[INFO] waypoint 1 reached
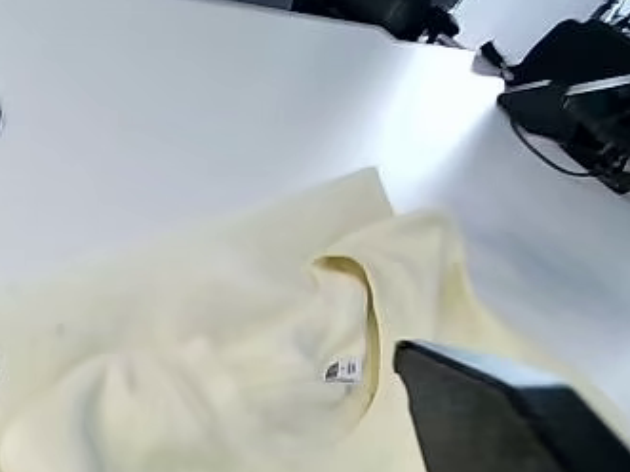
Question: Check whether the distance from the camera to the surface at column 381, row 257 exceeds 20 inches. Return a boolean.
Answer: False

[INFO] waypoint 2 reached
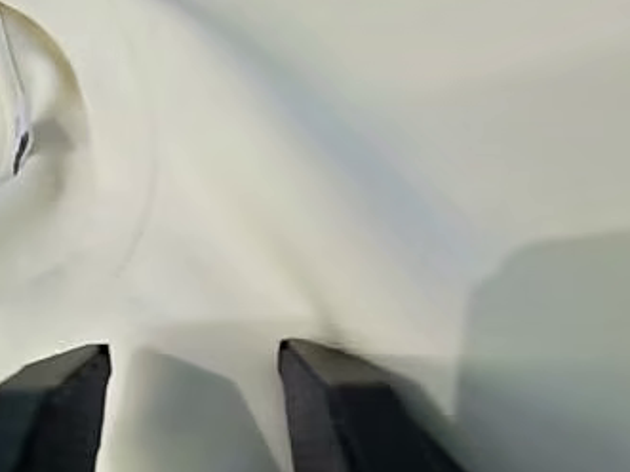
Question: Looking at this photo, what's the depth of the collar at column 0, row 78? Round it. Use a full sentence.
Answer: From the lens, the collar at column 0, row 78 is about 7 inches away.

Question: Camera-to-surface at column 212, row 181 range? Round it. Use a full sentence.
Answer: The surface at column 212, row 181 is at a depth of 5 inches.

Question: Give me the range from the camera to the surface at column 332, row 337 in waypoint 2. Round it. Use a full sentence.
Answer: From the lens, the surface at column 332, row 337 in waypoint 2 is about 4 inches away.

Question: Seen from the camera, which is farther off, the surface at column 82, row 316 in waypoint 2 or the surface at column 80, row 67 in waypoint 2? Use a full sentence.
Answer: Of the surface at column 82, row 316 in waypoint 2 and the surface at column 80, row 67 in waypoint 2, the one farther from the camera is the surface at column 80, row 67 in waypoint 2.

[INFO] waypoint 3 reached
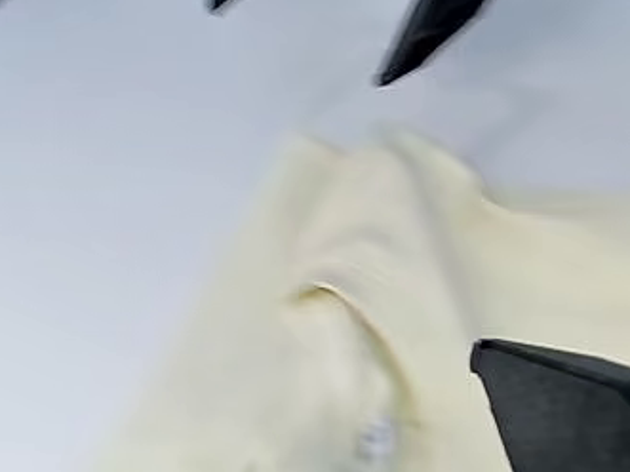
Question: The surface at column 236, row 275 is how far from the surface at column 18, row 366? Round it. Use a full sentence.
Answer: The Euclidean distance from the surface at column 18, row 366 to the surface at column 236, row 275 measures 5 inches.

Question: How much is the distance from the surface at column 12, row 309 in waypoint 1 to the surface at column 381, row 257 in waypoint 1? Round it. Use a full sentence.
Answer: The surface at column 12, row 309 in waypoint 1 and the surface at column 381, row 257 in waypoint 1 sit about 9 inches from each other.

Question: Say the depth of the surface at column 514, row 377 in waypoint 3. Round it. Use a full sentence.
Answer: The scene depth at the surface at column 514, row 377 in waypoint 3 is 4 inches.

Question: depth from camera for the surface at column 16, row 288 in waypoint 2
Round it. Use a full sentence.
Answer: The scene depth at the surface at column 16, row 288 in waypoint 2 is 5 inches.

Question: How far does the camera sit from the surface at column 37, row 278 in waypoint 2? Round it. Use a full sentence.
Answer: The image puts the surface at column 37, row 278 in waypoint 2 at a depth of 5 inches.

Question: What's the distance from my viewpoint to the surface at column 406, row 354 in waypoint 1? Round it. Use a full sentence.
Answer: The surface at column 406, row 354 in waypoint 1 appears at a camera distance of 4 inches.

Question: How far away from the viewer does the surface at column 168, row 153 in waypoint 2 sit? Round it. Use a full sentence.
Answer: In camera coordinates, the surface at column 168, row 153 in waypoint 2 has a depth of 5 inches.

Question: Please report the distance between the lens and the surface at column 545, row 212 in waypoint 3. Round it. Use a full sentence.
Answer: The depth of the surface at column 545, row 212 in waypoint 3 is 12 inches.

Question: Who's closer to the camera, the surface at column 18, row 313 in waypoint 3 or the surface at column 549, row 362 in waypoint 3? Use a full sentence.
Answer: Between the surface at column 18, row 313 in waypoint 3 and the surface at column 549, row 362 in waypoint 3, the one that comes first in depth is the surface at column 549, row 362 in waypoint 3.

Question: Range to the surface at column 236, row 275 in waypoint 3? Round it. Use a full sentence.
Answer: As far as I can tell, the surface at column 236, row 275 in waypoint 3 is 12 inches from the camera.

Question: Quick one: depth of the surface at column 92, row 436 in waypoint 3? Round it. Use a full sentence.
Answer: The distance between the lens and the surface at column 92, row 436 in waypoint 3 is 9 inches.

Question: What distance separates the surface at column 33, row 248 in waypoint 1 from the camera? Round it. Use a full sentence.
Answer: The range from the camera to the surface at column 33, row 248 in waypoint 1 is 9 inches.

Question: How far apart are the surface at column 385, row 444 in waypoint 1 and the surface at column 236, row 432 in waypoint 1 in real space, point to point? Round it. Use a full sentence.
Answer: The estimated distance from the surface at column 236, row 432 in waypoint 1 to the surface at column 385, row 444 in waypoint 1 is 3 inches.

